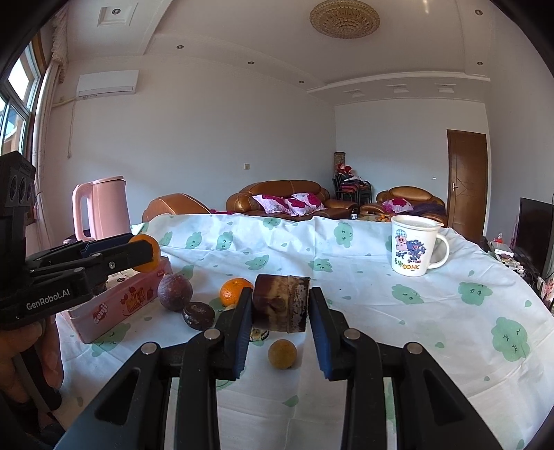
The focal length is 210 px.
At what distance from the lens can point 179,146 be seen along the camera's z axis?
2.288 m

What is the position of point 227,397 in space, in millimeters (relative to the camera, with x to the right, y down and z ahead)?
(-43, 130, 134)

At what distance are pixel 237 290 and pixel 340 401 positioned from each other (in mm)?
174

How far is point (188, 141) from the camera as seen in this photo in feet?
7.732

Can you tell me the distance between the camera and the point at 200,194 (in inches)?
103.46

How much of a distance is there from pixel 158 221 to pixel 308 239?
0.449 metres

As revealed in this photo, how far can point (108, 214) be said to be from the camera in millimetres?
432

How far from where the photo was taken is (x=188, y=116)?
7.438 ft

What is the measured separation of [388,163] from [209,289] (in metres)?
4.487

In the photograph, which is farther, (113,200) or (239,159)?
(239,159)

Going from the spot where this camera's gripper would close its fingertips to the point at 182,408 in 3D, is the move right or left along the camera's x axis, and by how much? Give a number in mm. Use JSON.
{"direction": "left", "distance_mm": 28}

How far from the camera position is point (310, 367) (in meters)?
0.165

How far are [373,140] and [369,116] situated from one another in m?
0.568

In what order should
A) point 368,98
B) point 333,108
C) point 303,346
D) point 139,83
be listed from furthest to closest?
1. point 333,108
2. point 368,98
3. point 139,83
4. point 303,346

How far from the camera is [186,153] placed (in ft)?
7.817

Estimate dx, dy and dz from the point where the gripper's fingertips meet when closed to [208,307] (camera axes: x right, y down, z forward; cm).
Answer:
(-8.6, 4.5, 10.5)

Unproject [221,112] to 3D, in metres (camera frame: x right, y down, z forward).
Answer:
(-0.833, -1.808, 2.578)

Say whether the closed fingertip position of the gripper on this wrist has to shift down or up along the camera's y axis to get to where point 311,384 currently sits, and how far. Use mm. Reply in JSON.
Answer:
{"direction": "down", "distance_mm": 85}

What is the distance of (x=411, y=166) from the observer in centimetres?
344.7

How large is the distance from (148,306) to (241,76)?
3.582 m

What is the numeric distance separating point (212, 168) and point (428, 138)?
394.4 cm

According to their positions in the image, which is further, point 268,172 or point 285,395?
point 268,172

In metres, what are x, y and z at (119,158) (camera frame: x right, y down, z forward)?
(-1.836, -0.919, 1.792)

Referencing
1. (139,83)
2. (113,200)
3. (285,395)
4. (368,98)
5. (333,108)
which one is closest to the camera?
(285,395)

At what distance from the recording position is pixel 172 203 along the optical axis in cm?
143.5

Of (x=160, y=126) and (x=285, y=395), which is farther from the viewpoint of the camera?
(x=160, y=126)

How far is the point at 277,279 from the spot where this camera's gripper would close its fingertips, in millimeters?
20
